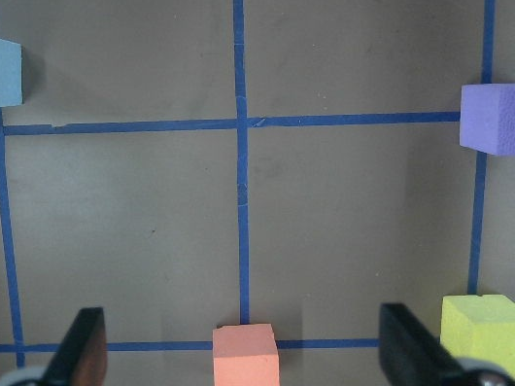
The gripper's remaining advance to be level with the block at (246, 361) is twenty-four centimetres.
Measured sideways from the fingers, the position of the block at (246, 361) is two centimetres to the right.
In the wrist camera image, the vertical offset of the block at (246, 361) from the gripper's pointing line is sixteen centimetres down.
